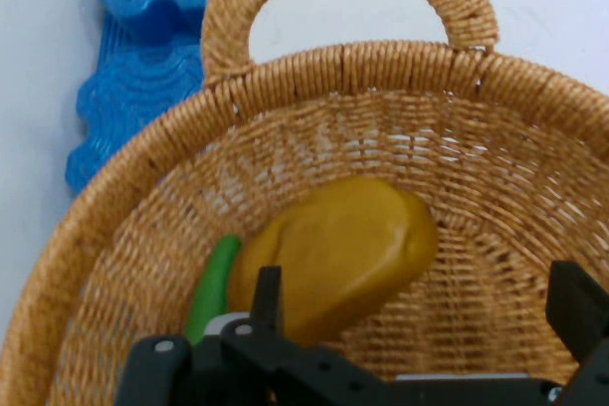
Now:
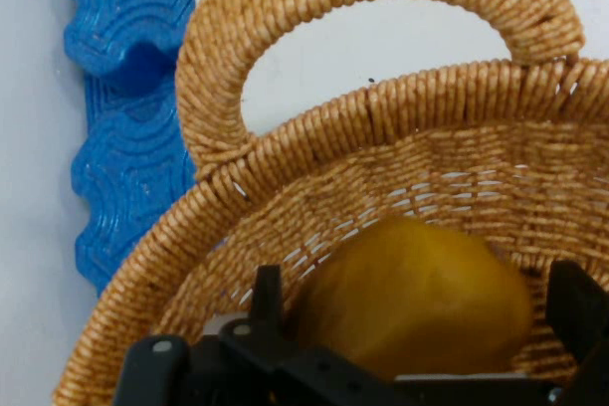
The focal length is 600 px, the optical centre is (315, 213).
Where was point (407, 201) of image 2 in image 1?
[358, 152]
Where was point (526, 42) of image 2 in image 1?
[458, 30]
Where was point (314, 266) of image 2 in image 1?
[276, 191]
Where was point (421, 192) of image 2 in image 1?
[370, 147]
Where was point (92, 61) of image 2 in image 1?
[117, 4]
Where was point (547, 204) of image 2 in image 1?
[461, 173]
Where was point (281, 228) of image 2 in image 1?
[256, 148]
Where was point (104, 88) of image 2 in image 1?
[121, 33]
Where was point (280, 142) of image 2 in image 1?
[272, 71]
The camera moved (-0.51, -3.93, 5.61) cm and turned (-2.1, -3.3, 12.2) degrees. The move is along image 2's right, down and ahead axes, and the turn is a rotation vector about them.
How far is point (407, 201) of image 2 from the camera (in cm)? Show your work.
In image 1: (358, 152)
Lens distortion: small
Corrected for the turn = (358, 152) rotated by (2.1, 3.3, -12.2) degrees = (377, 118)
Disparity in y = 118 − 201 = -83 px
Pixels from centre = 118 − 213 = -95 px
Depth = (focal length × move down − pixels from centre × move ahead) ÷ disparity = (600 × (-3.93) − (-95) × 5.61) ÷ (-83) = (-2358 − (-532.95)) ÷ (-83) = -1825.05 ÷ (-83) = 22.0 cm
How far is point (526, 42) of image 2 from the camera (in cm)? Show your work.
In image 1: (458, 30)
Lens distortion: small
Corrected for the turn = (458, 30) rotated by (2.1, 3.3, -12.2) degrees = (451, -28)
Disparity in x = 451 − 526 = -75 px
Pixels from centre = 451 − 315 = 136 px
Depth = (focal length × move right − pixels from centre × move ahead) ÷ disparity = (600 × (-0.51) − 136 × 5.61) ÷ (-75) = (-306 − 762.96) ÷ (-75) = -1068.96 ÷ (-75) = 14.3 cm
